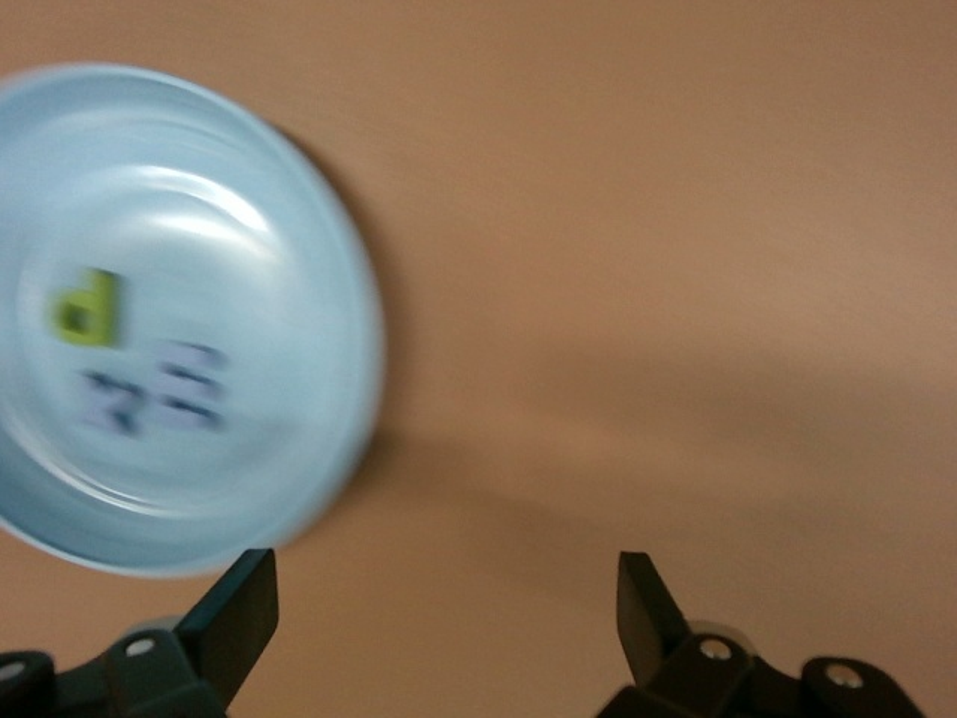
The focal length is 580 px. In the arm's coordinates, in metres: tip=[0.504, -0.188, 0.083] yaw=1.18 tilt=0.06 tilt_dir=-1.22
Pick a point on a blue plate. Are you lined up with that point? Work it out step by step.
Blue plate: at (190, 320)
Spot straight below the gripper: (468, 481)
Offset right in the image ≈ -0.116 m
Offset up in the image ≈ 0.073 m
Image right, in the arm's axes = (cos(yaw), sin(yaw)) = (cos(1.18), sin(1.18)) = (0.381, 0.925)
Image up, in the arm's axes = (-sin(yaw), cos(yaw)) = (-0.925, 0.381)
Move = offset right × image right + offset up × image up = -0.116 × (0.381, 0.925) + 0.073 × (-0.925, 0.381) = (-0.112, -0.079) m
Goal = tip + move = (0.504, -0.188) + (-0.112, -0.079) = (0.392, -0.267) m
Distance to move = √((-0.112)² + (-0.079)²) = 0.137 m
Lined up (within 0.02 m)? 0.137 ≥ 0.02, so no
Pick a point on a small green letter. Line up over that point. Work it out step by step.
Small green letter: at (84, 313)
Spot straight below the gripper: (468, 481)
Offset right in the image ≈ -0.159 m
Offset up in the image ≈ 0.077 m
Image right, in the arm's axes = (cos(yaw), sin(yaw)) = (cos(1.18), sin(1.18)) = (0.381, 0.925)
Image up, in the arm's axes = (-sin(yaw), cos(yaw)) = (-0.925, 0.381)
Move = offset right × image right + offset up × image up = -0.159 × (0.381, 0.925) + 0.077 × (-0.925, 0.381) = (-0.132, -0.118) m
Goal = tip + move = (0.504, -0.188) + (-0.132, -0.118) = (0.372, -0.306) m
Distance to move = √((-0.132)² + (-0.118)²) = 0.177 m
Lined up already (within 0.02 m)? 0.177 ≥ 0.02, so no
